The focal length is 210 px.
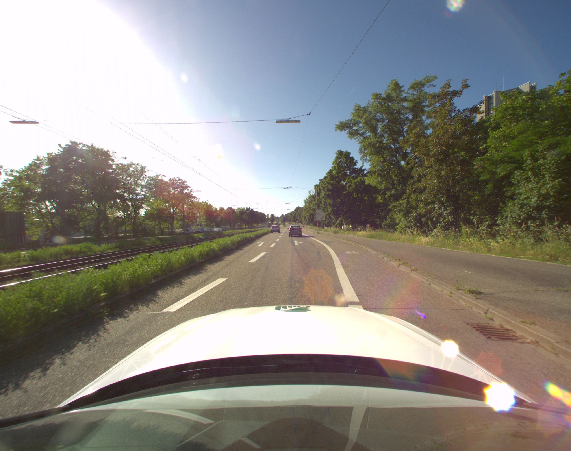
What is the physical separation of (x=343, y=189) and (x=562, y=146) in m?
19.4

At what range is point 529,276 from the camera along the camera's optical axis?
5123 millimetres

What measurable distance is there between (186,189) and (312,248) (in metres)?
40.6

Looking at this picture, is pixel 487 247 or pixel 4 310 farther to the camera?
pixel 487 247

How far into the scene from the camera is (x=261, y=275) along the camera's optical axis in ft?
21.9

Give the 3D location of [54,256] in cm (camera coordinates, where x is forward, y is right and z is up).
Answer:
(1077, -1186, -161)

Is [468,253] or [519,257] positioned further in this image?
[468,253]

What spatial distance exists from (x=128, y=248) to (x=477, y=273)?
19.4 meters

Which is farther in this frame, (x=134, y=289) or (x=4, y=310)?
(x=134, y=289)

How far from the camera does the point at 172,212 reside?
172ft

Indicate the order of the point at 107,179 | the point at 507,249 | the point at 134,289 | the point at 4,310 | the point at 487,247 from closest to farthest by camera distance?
the point at 4,310 → the point at 134,289 → the point at 507,249 → the point at 487,247 → the point at 107,179

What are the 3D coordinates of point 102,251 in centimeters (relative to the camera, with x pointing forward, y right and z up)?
(1350, -1179, -171)

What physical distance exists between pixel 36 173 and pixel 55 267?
36.8m

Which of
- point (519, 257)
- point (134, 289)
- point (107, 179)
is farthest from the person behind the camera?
point (107, 179)

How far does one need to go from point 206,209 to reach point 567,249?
7139 cm

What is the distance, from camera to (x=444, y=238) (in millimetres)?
11161

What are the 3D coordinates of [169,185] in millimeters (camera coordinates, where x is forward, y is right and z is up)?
(44730, -25090, 8025)

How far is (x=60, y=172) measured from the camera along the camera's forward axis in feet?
106

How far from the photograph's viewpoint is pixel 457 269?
6235 millimetres

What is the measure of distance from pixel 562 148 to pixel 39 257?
99.0ft

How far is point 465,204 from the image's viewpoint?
12.4 m

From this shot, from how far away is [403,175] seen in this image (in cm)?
3182

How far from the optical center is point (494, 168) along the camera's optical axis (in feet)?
57.2
